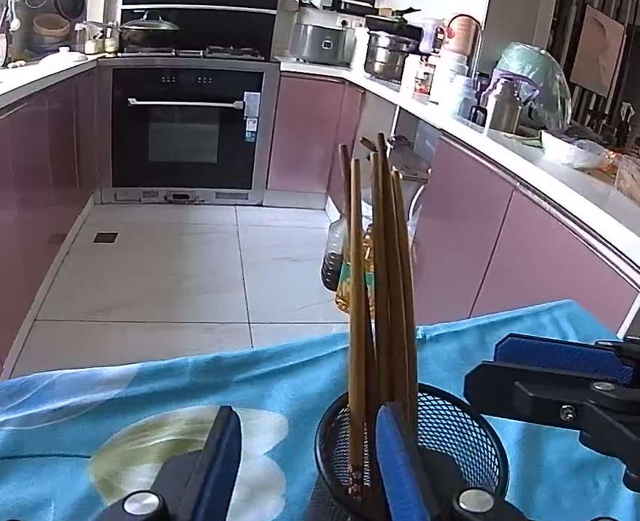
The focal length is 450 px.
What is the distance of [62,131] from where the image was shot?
60.45 inches

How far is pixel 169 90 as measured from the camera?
6.559 ft

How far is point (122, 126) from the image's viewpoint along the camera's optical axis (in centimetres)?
202.5

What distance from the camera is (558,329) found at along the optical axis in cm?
45.7

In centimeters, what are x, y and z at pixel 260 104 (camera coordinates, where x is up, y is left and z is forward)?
(76.9, 28.8, 212.5)

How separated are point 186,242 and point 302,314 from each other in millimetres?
688

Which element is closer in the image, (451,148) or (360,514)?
(360,514)

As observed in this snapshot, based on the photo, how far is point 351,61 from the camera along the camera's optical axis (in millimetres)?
2293

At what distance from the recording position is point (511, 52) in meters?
1.43

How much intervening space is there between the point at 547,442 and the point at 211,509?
319 mm

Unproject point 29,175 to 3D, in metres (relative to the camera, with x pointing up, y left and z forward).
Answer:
(0.295, 0.932, 1.230)

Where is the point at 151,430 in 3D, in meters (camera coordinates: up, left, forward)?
(-0.111, 0.111, 0.268)

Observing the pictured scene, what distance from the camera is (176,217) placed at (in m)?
2.18

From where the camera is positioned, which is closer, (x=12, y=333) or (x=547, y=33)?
(x=12, y=333)

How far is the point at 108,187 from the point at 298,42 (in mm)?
1275

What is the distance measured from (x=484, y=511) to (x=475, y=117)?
51.78 inches

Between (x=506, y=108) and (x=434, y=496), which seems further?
(x=506, y=108)

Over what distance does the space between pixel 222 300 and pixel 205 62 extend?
1161 millimetres

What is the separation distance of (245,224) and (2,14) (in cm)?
163.0

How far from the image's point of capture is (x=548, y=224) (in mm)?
820

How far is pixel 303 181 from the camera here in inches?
94.83

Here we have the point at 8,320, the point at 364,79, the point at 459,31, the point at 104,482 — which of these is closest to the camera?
the point at 104,482

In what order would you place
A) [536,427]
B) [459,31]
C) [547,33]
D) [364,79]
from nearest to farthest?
[536,427]
[459,31]
[364,79]
[547,33]
